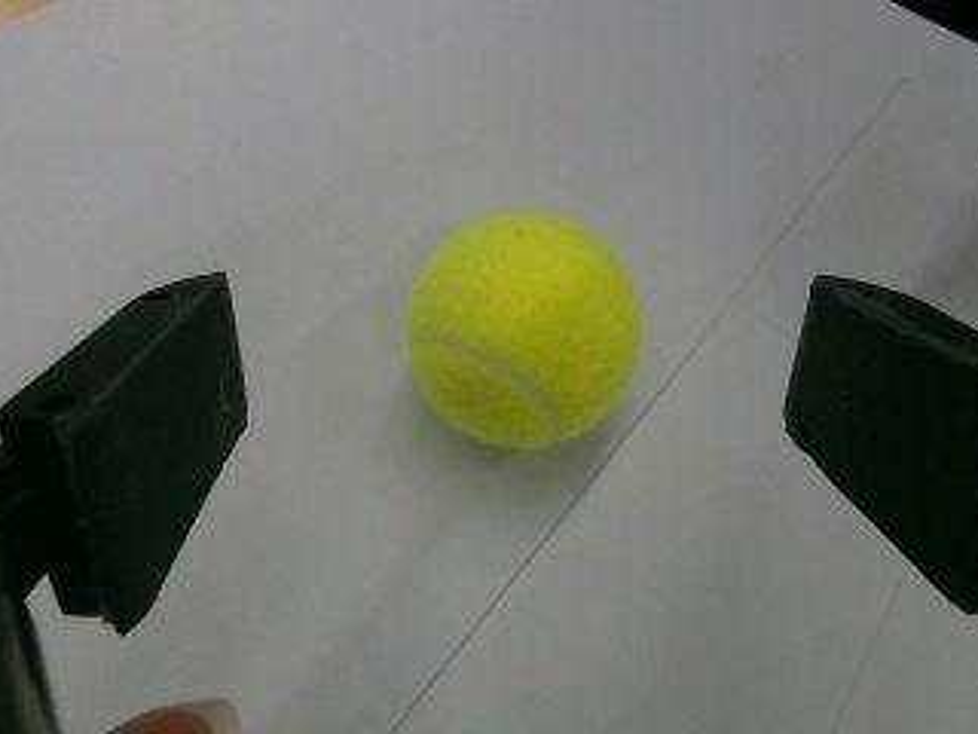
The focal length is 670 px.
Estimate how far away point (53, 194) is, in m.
0.237
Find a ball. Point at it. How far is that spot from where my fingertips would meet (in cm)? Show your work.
Where the fingertips would meet: pixel (502, 338), depth ≈ 10.8 cm
Ball: pixel (524, 325), depth ≈ 16.3 cm
Forward = object depth − fingertip depth = 16.3 − 10.8 = 5.5 cm
Right of the fingertips ≈ 0.8 cm
Down from the fingertips ≈ -0.6 cm
Straight-line distance = √(forward² + right² + down²) = √(5.5² + 0.8² + (-0.6)²) = 5.6 cm
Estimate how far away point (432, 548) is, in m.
0.191
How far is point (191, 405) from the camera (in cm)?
8.4
